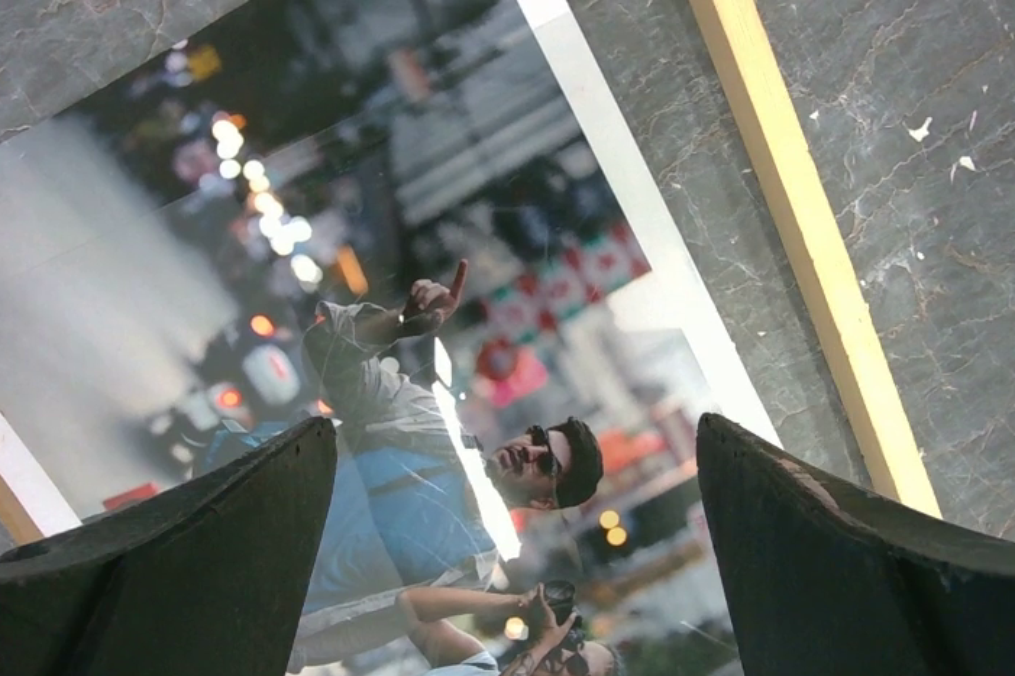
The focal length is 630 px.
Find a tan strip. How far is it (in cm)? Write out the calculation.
Pixel: (850, 340)
Opposite edges: (793, 267), (844, 247)
Apparent size = sqrt((844 - 793)^2 + (267 - 247)^2) = 55 px
Physical size ≈ 2.3 cm
Depth = focal length * physical size / apparent size = 630 * 2.3 / 55 = 26.3 cm
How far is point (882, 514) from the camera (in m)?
0.086
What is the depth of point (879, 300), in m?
0.270
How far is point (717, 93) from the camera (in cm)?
25.4
